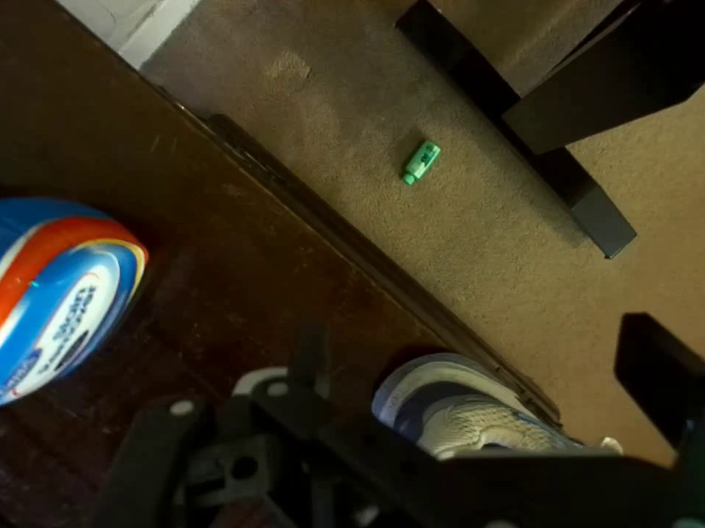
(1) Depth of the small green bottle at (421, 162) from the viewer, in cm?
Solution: Its depth is about 111.7 cm.
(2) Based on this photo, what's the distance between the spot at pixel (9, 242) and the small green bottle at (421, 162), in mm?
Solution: Roughly 934 mm.
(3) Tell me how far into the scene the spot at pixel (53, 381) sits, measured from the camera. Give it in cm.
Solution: 38.7 cm, roughly.
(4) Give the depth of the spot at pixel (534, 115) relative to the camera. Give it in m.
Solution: 0.865 m.
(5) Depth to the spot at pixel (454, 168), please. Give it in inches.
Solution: Approximately 44.8 in.
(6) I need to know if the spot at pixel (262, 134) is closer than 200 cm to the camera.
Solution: Yep
